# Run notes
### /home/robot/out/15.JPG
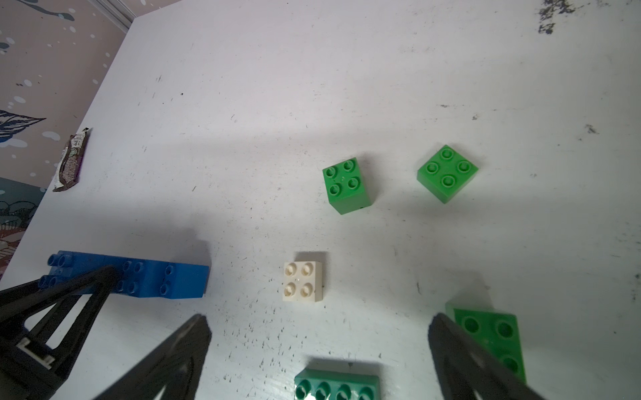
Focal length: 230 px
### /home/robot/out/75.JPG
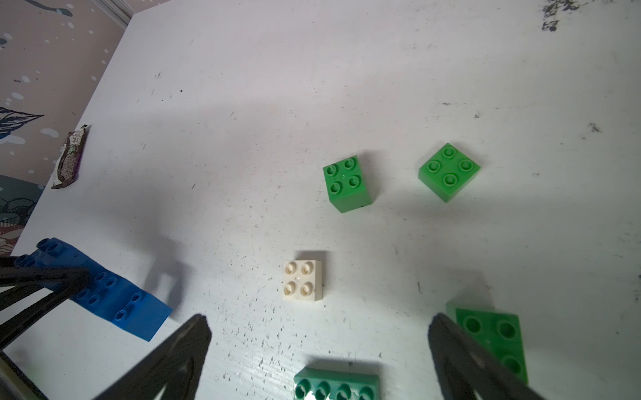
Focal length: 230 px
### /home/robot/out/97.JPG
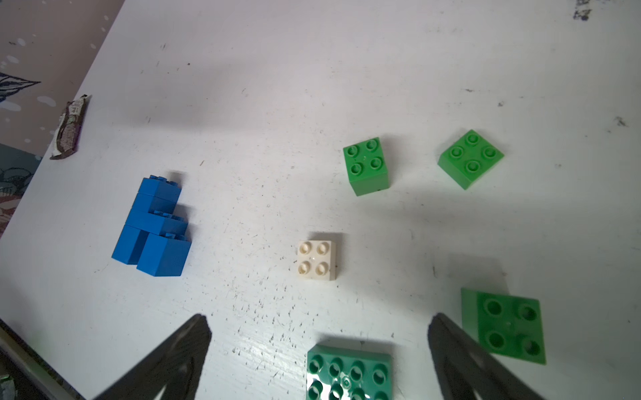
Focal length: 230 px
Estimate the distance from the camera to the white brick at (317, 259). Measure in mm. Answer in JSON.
{"estimate_mm": 197}
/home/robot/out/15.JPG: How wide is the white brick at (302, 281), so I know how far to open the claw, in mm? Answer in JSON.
{"estimate_mm": 35}
